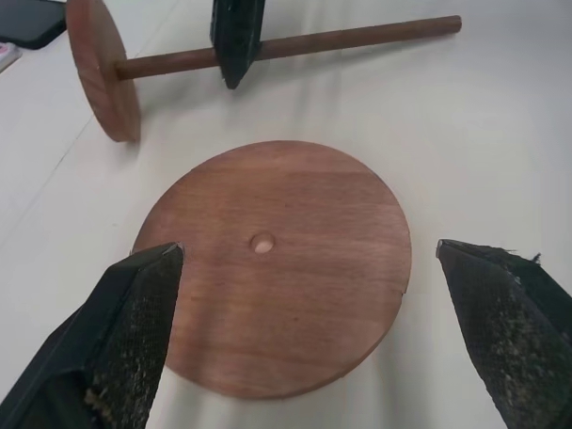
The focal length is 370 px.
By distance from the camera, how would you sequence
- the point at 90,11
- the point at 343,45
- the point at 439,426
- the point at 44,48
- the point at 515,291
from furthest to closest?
1. the point at 44,48
2. the point at 343,45
3. the point at 90,11
4. the point at 439,426
5. the point at 515,291

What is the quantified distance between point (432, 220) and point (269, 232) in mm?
83

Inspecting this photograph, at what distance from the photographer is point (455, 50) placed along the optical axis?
26.3cm

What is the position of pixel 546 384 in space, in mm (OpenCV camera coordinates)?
(44, 29, 62)

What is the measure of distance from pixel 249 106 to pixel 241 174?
76 millimetres

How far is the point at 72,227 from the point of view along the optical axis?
235 mm

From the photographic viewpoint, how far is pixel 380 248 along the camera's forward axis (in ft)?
0.574

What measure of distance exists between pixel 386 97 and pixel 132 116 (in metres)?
0.180

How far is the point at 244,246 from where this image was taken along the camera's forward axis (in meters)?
0.188

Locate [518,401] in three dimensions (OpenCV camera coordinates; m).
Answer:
(0.044, 0.035, 0.069)

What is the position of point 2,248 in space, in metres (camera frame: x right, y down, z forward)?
(-0.185, 0.022, 0.237)

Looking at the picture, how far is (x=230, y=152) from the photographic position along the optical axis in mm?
228

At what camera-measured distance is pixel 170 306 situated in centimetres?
9.0

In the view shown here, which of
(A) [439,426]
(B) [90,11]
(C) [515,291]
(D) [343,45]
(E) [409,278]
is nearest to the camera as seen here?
(C) [515,291]

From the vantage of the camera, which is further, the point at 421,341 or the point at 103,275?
the point at 421,341

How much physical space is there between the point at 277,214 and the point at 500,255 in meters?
0.127

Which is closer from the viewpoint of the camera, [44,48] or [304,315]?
[304,315]

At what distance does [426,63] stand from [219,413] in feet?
0.826

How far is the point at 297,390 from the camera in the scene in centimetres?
14.7

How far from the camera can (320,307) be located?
0.539 ft

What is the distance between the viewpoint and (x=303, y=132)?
0.243 metres

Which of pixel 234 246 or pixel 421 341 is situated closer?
pixel 421 341

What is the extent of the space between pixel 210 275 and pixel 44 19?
1.372ft
